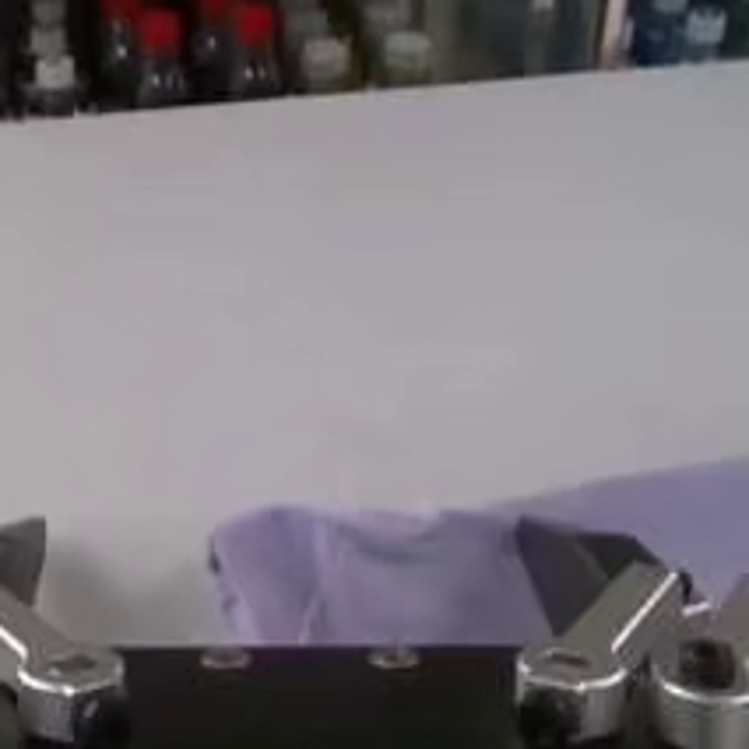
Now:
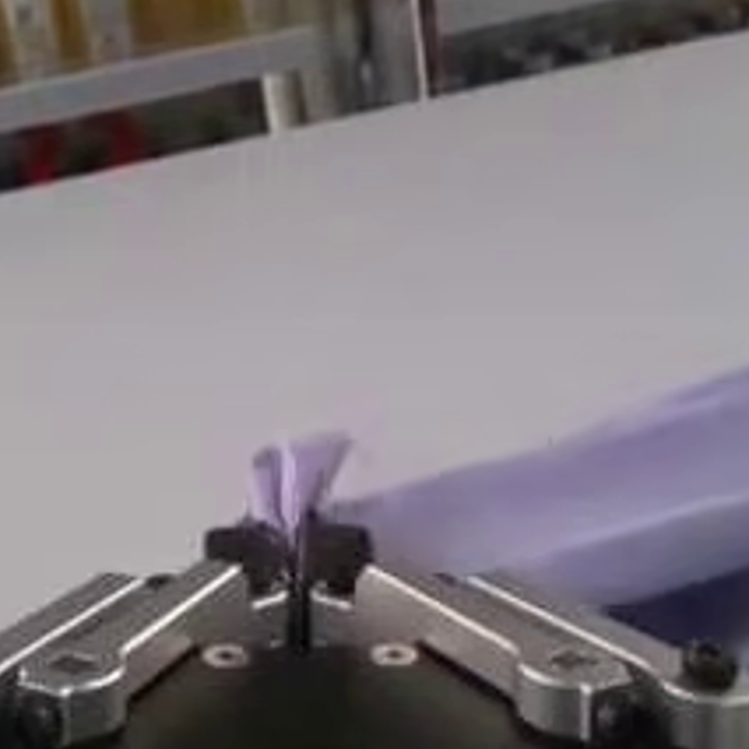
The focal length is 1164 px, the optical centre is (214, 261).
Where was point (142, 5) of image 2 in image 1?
out of view
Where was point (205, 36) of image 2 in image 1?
out of view
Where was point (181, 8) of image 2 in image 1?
out of view
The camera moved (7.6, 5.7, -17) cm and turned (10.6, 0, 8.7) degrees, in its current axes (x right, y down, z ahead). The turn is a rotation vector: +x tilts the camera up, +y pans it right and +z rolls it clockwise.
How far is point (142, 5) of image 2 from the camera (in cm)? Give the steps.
Match in image 1: out of view, so can't triangulate
Depth by eye ≈ 108.3 cm
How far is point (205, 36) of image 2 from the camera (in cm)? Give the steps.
Match in image 1: out of view, so can't triangulate
Depth by eye ≈ 110.2 cm
